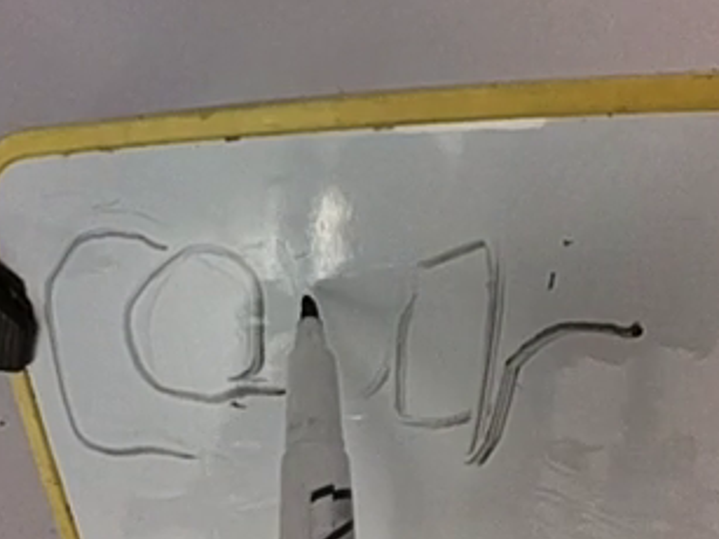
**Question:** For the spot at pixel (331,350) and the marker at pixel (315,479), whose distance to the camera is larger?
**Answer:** The spot at pixel (331,350).

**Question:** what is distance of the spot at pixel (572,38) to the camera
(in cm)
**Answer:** About 43.3 centimetres.

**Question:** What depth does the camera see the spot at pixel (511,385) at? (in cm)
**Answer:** About 13.8 centimetres.

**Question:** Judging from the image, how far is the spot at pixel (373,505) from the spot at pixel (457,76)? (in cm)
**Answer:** About 32.4 centimetres.

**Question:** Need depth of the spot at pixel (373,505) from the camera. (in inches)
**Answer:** About 6.1 inches.

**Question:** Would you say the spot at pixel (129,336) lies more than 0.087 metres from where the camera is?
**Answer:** Yes.

